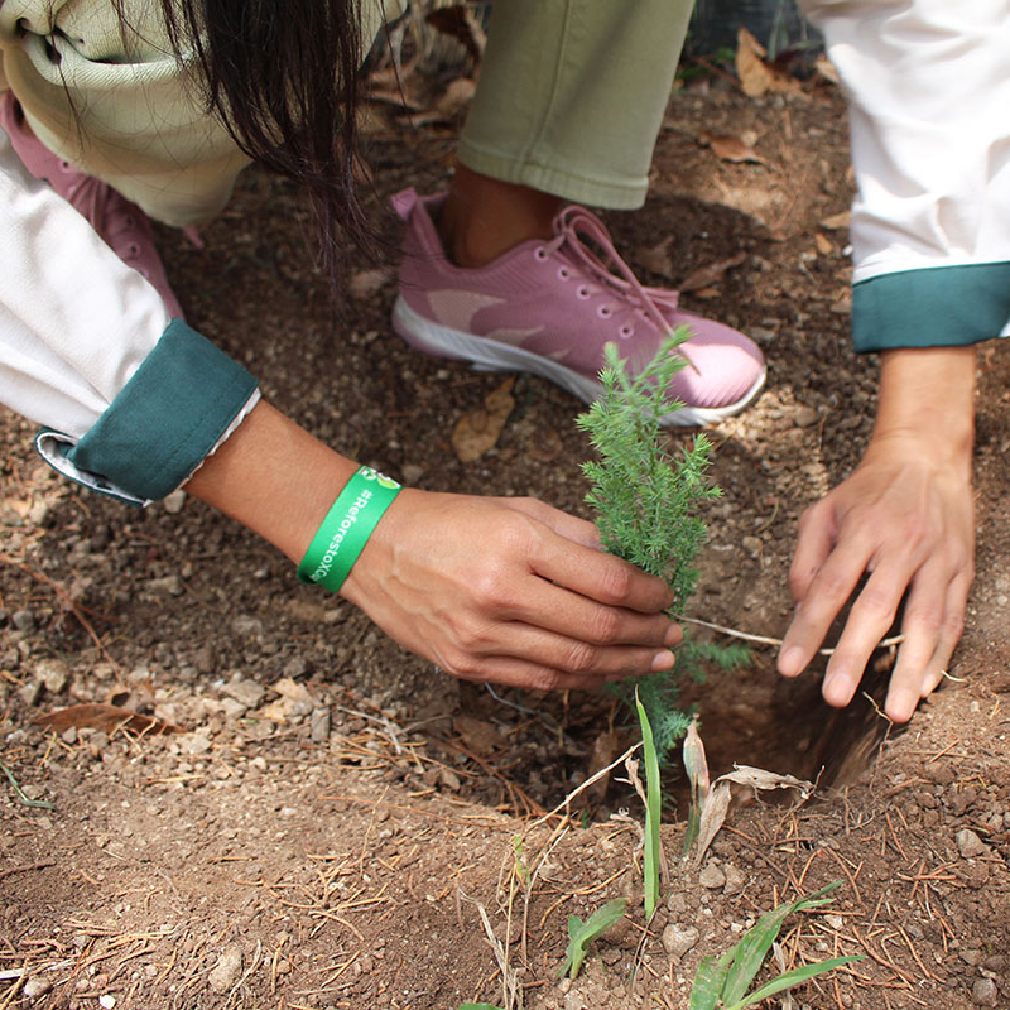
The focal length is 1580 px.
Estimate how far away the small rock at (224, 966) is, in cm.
72.4
